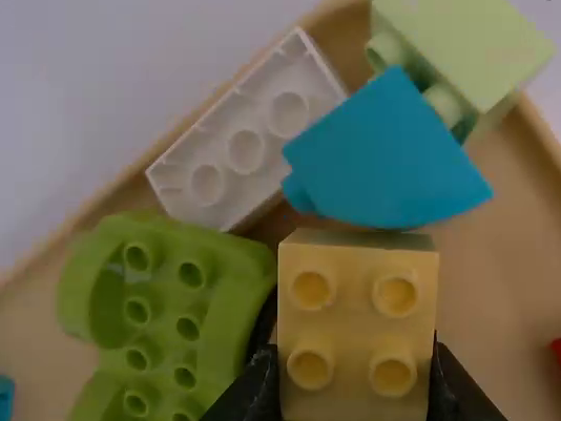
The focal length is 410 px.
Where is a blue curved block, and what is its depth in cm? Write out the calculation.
Location: (381, 165)
Opposite edges: (327, 217), (446, 127)
Size in pixels = √((446 - 327)² + (217 - 127)²) = 149 px
Actual size ≈ 3.2 cm
Depth = focal length · actual size / size in pixels = 410 · 3.2 / 149 = 8.8 cm
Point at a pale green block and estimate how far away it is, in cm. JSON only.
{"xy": [442, 25], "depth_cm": 8.1}
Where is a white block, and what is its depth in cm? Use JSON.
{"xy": [225, 167], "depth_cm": 11.7}
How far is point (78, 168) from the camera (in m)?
0.150
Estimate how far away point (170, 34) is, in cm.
13.3
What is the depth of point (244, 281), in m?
0.104
